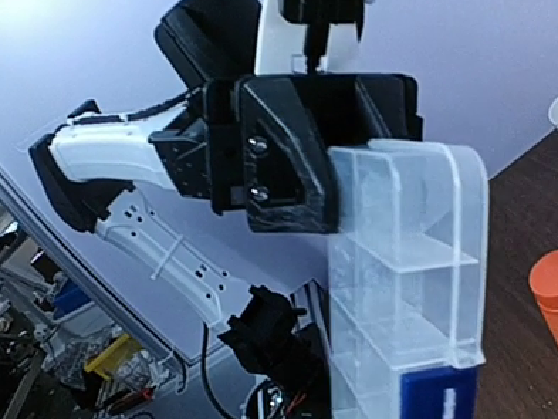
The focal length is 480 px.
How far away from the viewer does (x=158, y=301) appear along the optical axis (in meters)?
0.802

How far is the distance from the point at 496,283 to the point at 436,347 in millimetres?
478

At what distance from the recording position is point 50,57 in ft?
2.111

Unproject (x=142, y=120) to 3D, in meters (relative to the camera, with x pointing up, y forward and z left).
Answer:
(0.075, 0.392, 0.115)

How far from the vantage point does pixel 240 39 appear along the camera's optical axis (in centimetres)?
26.2

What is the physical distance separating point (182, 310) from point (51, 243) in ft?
0.822

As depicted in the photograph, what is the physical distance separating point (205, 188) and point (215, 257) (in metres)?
0.462

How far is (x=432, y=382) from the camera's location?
0.102 meters

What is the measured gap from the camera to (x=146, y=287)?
0.791 meters

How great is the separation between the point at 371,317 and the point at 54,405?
13.022ft

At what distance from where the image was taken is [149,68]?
662 mm

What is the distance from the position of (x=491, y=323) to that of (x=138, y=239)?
402mm

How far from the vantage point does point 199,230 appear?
0.768 m

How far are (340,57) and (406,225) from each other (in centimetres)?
13.6

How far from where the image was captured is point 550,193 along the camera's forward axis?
57.3 centimetres

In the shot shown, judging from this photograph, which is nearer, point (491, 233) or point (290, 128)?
point (290, 128)

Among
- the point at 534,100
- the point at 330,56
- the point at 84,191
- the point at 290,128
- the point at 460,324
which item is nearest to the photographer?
the point at 460,324

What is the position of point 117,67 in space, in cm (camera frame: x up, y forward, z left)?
(20.6, 65.9, 23.9)

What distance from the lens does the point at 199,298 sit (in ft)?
1.744

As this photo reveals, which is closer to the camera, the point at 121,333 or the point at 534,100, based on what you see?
the point at 534,100

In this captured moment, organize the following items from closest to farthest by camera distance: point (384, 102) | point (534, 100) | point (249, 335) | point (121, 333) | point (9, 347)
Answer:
point (384, 102), point (249, 335), point (534, 100), point (121, 333), point (9, 347)

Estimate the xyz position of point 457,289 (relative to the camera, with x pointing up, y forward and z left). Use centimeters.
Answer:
(-1.8, 10.2, -4.0)

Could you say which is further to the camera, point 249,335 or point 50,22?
point 50,22
